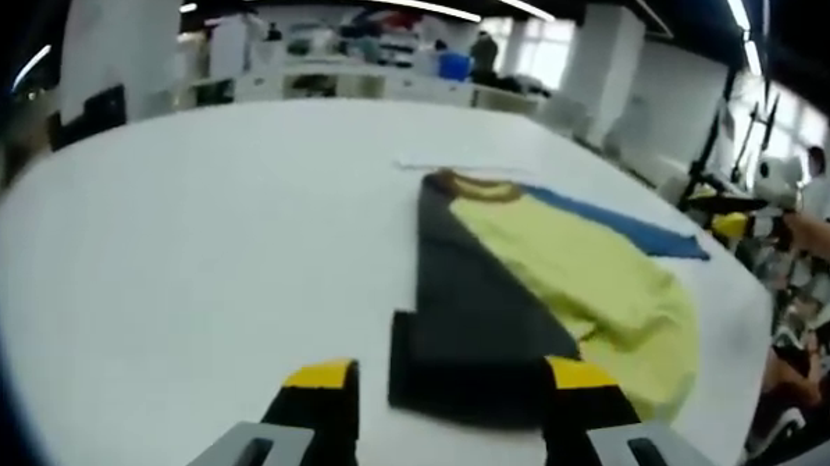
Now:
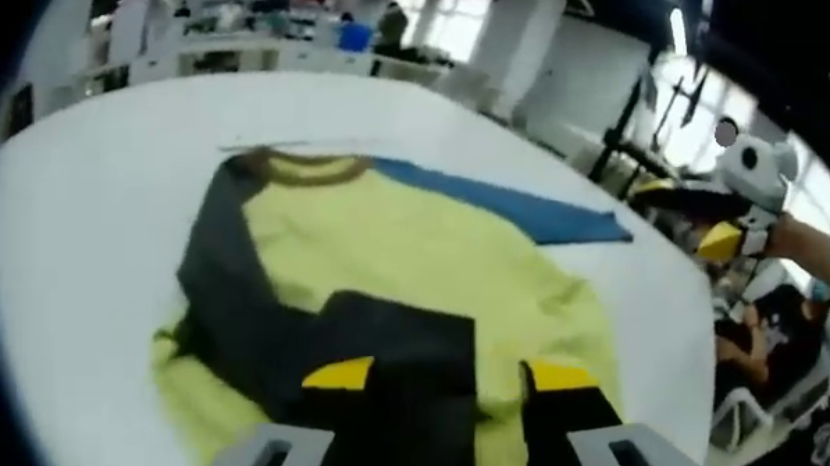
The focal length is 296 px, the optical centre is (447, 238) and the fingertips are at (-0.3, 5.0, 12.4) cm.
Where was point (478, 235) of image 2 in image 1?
[608, 244]
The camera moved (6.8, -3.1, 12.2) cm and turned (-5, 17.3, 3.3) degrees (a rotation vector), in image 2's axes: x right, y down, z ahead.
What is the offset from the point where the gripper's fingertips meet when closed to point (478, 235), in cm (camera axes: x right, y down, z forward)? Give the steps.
In image 1: (608, 244)
Lens distortion: too large to triangulate
Estimated depth ≈ 27.4 cm
Right of the camera = (x − centre x) × depth ÷ focal length = (478 − 447) × 27.4 ÷ 296 = 2.9 cm
Down from the camera = (y − centre y) × depth ÷ focal length = (235 − 238) × 27.4 ÷ 296 = -0.3 cm
From the fingertips = (right, down, depth) − fingertips = (2.9, -0.3, 27.4) − (-0.3, 5.0, 12.4) = (3.2, -5.3, 15.0) cm
Would closing now pinch that exact spot? no
